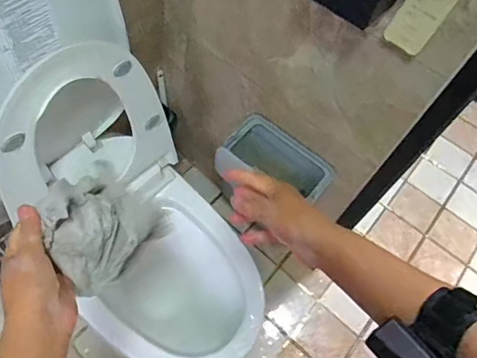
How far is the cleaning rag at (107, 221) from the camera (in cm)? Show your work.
Opposite edges: (153, 201), (76, 294)
Real size ≈ 13.0 cm
Apparent size = √((153 - 76)² + (294 - 201)²) = 121 px
Focal length ≈ 440 px
Distance = focal length × real size / apparent size = 440 × 13.0 / 121 = 47.3 cm
